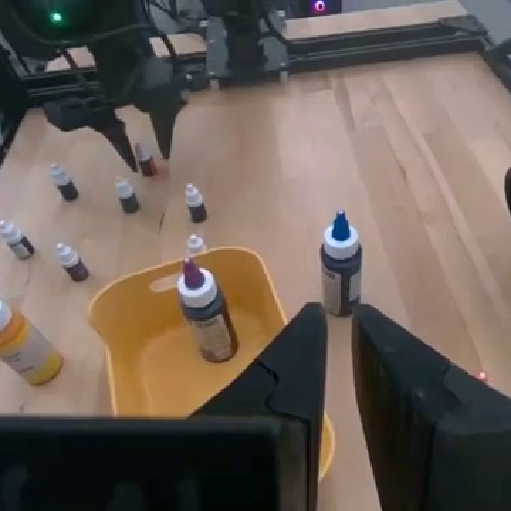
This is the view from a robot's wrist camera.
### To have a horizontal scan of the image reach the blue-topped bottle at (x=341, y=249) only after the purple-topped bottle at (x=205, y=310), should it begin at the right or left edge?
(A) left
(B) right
A

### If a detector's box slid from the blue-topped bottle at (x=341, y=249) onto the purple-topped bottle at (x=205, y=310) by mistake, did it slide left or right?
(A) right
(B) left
B

